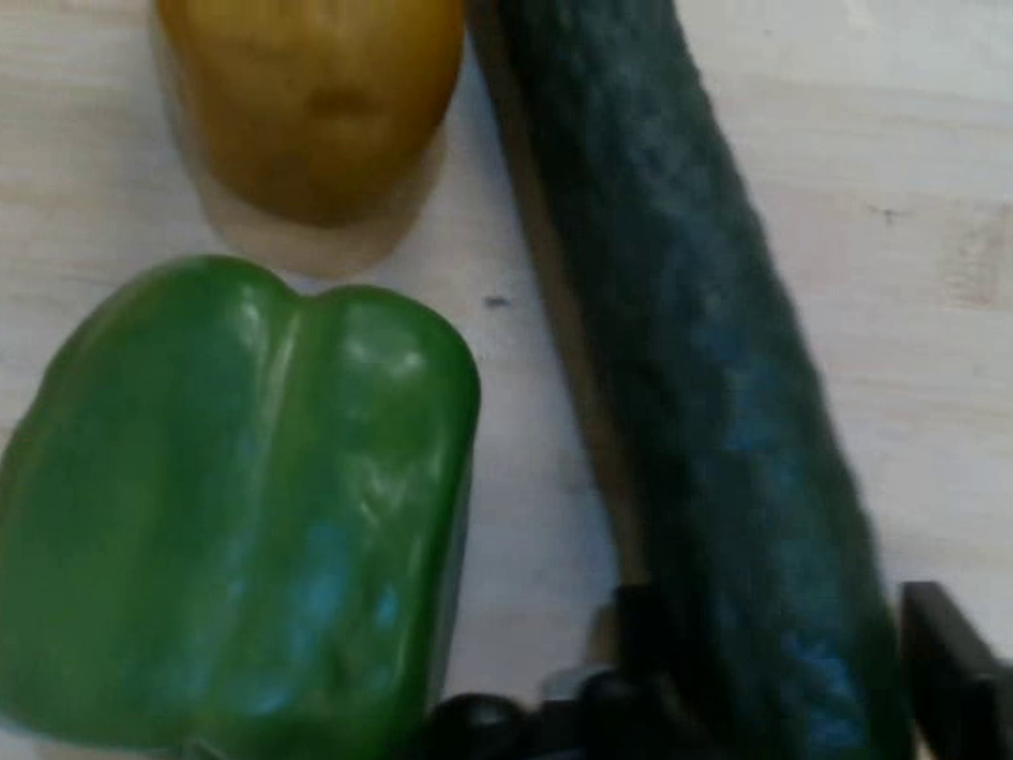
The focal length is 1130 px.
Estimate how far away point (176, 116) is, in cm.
24.1
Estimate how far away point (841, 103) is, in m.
0.240
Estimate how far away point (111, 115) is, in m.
0.241
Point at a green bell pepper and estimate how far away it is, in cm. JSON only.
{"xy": [220, 547], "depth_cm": 15.7}
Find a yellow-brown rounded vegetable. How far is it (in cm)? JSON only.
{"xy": [315, 102], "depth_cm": 19.0}
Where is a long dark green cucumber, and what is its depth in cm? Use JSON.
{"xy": [755, 532], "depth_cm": 16.7}
